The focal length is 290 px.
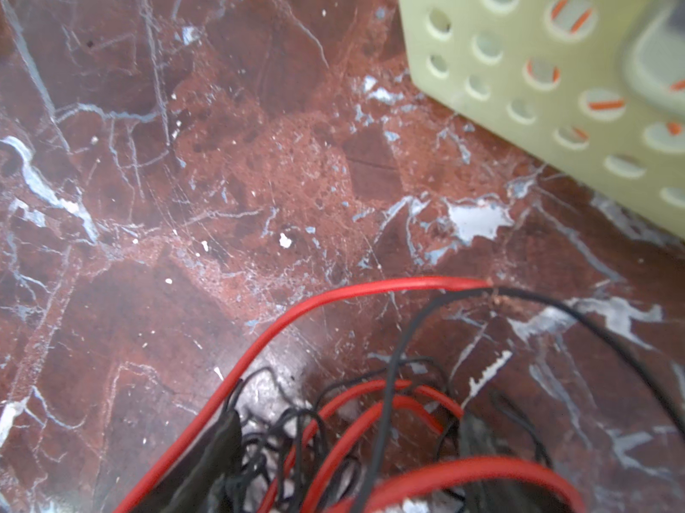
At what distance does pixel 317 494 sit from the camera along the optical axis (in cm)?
9.5

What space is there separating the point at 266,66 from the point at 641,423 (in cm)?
19.3

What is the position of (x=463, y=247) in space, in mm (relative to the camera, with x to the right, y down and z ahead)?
(45, -3, 107)

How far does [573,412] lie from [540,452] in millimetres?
16

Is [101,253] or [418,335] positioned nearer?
[418,335]

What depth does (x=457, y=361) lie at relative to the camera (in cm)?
10.3

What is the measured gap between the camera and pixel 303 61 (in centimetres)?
13.6

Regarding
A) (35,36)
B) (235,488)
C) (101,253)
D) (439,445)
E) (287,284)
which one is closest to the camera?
(235,488)

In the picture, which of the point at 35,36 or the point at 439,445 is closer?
the point at 439,445

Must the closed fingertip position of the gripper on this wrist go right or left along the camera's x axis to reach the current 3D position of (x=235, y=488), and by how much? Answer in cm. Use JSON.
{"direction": "left", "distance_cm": 3.0}

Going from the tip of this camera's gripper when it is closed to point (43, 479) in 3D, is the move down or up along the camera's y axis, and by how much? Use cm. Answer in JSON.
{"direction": "down", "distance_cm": 6.0}

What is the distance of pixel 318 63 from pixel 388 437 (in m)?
0.151

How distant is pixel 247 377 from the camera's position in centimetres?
12.6

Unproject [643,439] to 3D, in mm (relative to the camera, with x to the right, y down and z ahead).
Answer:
(92, 52, 86)

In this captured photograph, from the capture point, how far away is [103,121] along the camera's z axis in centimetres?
17.0

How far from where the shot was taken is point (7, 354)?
0.173m

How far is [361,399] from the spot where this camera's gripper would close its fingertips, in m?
0.019

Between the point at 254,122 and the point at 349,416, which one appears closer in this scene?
the point at 349,416

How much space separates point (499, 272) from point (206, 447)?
103 millimetres

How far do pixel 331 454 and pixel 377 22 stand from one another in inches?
6.36

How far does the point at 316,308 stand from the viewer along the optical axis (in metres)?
0.121

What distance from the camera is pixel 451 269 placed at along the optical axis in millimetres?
107

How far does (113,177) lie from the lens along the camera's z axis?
6.42 inches

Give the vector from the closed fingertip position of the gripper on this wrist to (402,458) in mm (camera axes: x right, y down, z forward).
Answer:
(21, 18, 11)

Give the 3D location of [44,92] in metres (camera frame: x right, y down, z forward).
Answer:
(-0.191, -0.099, 0.189)

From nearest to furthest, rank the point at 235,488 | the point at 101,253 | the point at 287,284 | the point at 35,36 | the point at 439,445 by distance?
1. the point at 235,488
2. the point at 439,445
3. the point at 287,284
4. the point at 101,253
5. the point at 35,36

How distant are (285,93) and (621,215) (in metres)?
0.139
